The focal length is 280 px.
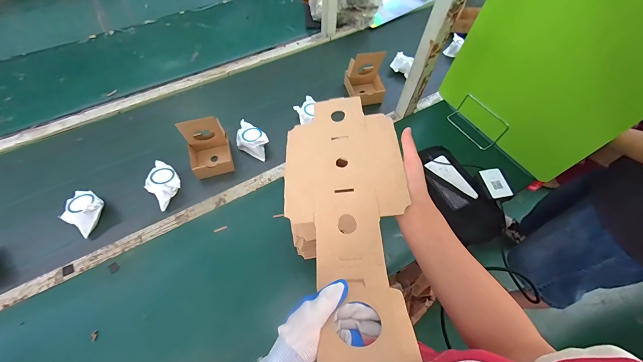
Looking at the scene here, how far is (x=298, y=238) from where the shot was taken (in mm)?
618

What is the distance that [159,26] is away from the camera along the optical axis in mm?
1028

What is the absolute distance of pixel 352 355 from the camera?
11.06 inches

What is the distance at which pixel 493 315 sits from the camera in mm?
333

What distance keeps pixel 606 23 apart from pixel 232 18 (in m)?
1.104

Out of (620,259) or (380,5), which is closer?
(620,259)

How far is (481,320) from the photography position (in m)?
0.332

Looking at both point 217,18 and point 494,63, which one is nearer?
point 494,63

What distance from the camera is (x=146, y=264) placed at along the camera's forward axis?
619mm

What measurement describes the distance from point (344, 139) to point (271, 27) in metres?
0.847

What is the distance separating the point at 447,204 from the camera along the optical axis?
690mm

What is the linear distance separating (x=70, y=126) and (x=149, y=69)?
30.6cm

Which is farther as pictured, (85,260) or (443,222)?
(85,260)

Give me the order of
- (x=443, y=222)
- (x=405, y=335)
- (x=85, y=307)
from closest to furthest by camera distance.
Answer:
(x=405, y=335)
(x=443, y=222)
(x=85, y=307)

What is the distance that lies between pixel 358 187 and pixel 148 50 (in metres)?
0.962

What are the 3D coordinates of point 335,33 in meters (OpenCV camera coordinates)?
(0.051, -0.554, 1.037)

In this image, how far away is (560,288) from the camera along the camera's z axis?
0.944 metres

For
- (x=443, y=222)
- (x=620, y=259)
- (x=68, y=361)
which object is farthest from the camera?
(x=620, y=259)

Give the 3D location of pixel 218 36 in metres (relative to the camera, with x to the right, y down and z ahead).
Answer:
(-0.386, -0.537, 1.030)

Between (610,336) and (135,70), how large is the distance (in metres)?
2.256

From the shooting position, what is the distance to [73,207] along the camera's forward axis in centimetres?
63.5

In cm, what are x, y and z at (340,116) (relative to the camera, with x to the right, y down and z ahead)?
(3.6, -11.8, 51.1)

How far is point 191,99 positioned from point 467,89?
825 millimetres
